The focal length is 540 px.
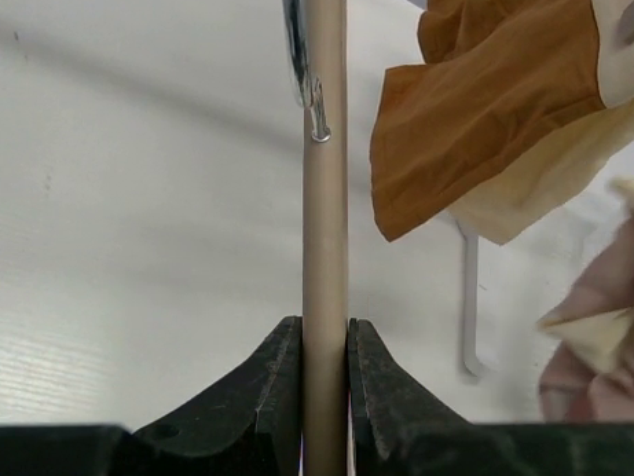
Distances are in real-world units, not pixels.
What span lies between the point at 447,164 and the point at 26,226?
1.002 feet

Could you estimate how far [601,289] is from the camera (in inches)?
13.00

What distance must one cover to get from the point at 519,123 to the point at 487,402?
35.4 cm

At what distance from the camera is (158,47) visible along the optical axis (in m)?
0.512

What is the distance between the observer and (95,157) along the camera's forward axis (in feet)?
1.469

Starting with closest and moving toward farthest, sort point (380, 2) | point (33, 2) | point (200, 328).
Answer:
point (200, 328), point (33, 2), point (380, 2)

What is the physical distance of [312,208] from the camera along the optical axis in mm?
134

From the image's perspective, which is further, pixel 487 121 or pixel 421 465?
pixel 487 121

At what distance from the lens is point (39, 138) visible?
0.434 metres

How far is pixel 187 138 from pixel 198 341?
0.182 metres

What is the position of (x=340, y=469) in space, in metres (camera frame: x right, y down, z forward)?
(0.005, 0.052, 0.118)

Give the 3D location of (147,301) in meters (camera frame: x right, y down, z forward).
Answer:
(-0.131, 0.050, 0.423)

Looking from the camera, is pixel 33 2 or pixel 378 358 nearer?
pixel 378 358

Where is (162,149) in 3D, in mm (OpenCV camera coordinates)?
(-132, -76, 476)

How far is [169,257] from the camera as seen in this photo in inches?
17.47

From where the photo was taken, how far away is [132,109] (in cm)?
47.8

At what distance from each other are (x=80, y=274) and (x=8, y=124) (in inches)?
5.08

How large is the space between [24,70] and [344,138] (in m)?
0.406

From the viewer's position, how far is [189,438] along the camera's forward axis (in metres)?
0.071

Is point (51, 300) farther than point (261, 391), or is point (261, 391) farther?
point (51, 300)

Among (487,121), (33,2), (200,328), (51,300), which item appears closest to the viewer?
(487,121)

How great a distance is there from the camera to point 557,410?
0.356 metres

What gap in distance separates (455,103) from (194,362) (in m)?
0.271
